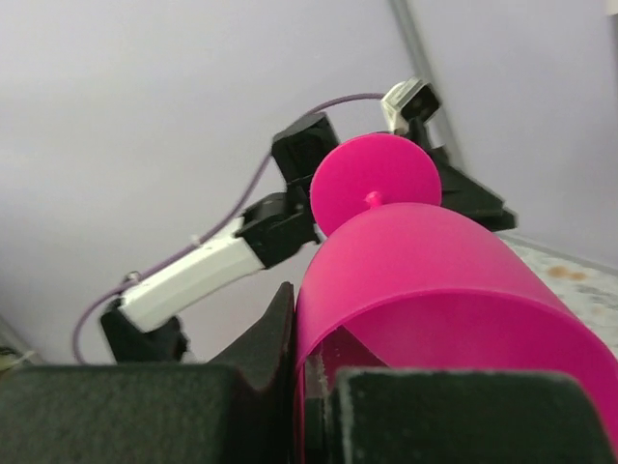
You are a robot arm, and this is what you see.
Looking through the camera, pixel column 463, row 58 is about thirty-four inches away.
From the viewpoint of this photo, pixel column 245, row 129 is thirty-four inches away.
Checking pixel column 0, row 391 against pixel column 72, row 205, the one with less depth is pixel column 0, row 391.
Between pixel column 15, row 64 and pixel column 49, row 337, the object deeper in the scene is pixel column 49, row 337.
The estimated depth of pixel column 27, row 110 from the camera is twenty-nine inches.
